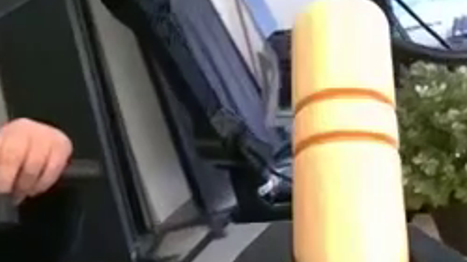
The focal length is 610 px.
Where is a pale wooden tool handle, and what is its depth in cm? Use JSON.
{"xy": [344, 178], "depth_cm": 9.2}
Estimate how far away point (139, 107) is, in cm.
307.1
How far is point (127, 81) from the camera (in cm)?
299.5
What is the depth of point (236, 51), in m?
3.418
